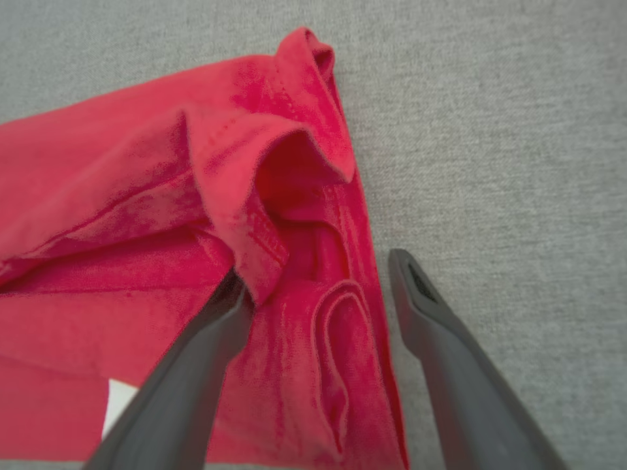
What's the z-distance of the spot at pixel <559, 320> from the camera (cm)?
It's about 8.8 centimetres away.

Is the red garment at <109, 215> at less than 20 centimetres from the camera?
Yes.

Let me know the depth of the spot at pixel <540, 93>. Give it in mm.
It's about 103 millimetres away.

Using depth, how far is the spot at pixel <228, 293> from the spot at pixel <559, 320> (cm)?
Straight line: 9.2 centimetres.

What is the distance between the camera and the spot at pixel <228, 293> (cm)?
8.9 centimetres from the camera.

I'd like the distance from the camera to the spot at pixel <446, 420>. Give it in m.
The spot at pixel <446, 420> sits about 0.067 metres away.

